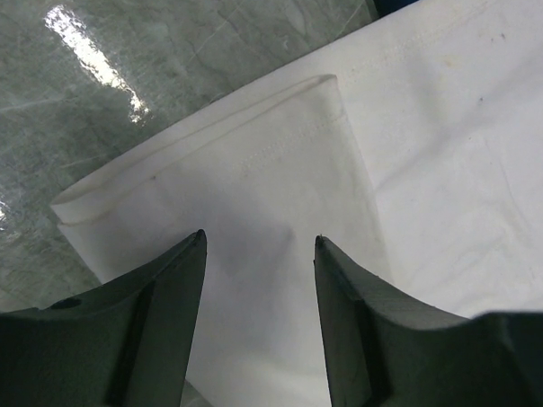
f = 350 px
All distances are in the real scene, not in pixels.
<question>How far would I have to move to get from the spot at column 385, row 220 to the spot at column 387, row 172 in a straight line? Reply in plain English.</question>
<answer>The 3D distance between the spot at column 385, row 220 and the spot at column 387, row 172 comes to 3.5 centimetres.</answer>
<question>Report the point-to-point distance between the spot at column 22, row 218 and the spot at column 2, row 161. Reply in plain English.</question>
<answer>Going straight from the spot at column 22, row 218 to the spot at column 2, row 161 covers 2.2 centimetres.</answer>
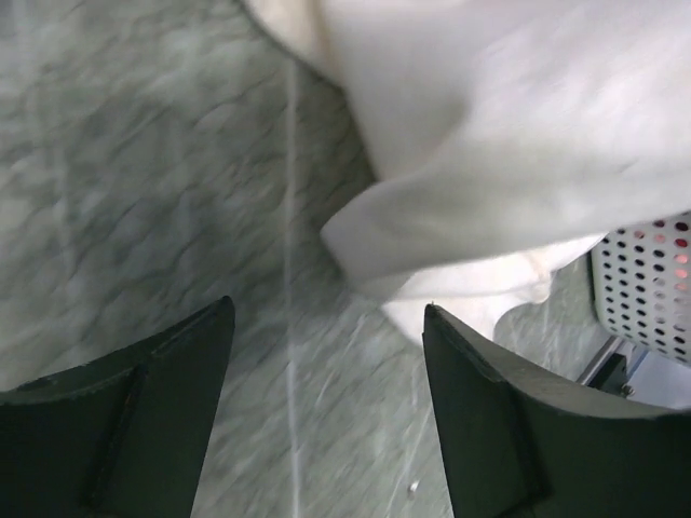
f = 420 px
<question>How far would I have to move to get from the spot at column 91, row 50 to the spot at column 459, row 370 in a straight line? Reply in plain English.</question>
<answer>The 3D distance between the spot at column 91, row 50 and the spot at column 459, row 370 comes to 13.1 centimetres.</answer>
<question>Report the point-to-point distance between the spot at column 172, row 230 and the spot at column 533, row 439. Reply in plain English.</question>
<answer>Going straight from the spot at column 172, row 230 to the spot at column 533, row 439 covers 11.9 centimetres.</answer>
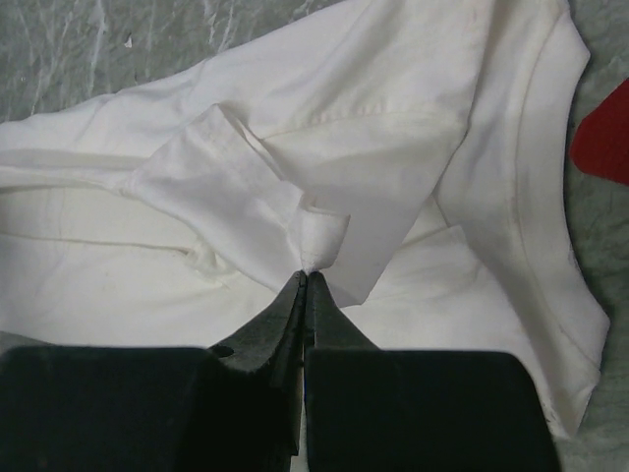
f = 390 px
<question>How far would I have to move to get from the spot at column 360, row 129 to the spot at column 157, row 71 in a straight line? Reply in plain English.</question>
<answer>The 3D distance between the spot at column 360, row 129 and the spot at column 157, row 71 comes to 19.4 centimetres.</answer>
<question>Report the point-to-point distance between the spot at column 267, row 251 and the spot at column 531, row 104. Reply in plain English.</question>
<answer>Going straight from the spot at column 267, row 251 to the spot at column 531, row 104 covers 16.3 centimetres.</answer>
